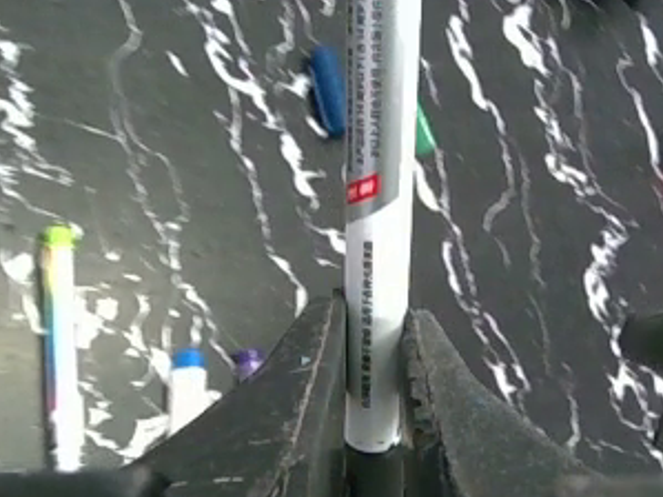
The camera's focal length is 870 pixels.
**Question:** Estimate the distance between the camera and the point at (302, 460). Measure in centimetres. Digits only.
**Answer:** 8.4

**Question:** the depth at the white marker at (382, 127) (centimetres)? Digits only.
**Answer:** 12.5

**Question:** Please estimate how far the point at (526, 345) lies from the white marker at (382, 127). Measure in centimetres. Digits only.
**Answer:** 32.9

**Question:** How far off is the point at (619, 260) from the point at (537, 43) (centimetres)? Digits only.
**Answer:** 13.4

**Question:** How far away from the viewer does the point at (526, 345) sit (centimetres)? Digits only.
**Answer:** 43.5

